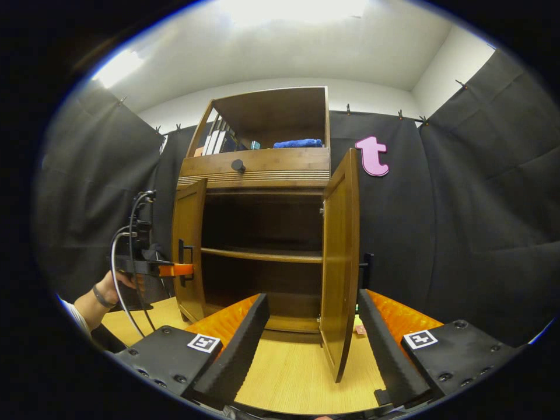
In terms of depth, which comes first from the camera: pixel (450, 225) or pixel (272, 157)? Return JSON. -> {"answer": "pixel (272, 157)"}
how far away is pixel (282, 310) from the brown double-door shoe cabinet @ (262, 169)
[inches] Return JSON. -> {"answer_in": 26.2}
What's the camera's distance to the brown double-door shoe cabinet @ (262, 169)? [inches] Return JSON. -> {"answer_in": 23.2}
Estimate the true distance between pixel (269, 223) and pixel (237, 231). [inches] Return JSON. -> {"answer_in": 6.9}
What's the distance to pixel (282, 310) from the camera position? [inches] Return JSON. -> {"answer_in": 28.3}
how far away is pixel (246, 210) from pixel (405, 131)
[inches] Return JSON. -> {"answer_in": 45.1}
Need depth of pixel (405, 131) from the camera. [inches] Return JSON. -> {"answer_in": 36.5}
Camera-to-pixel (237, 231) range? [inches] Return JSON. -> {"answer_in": 35.9}
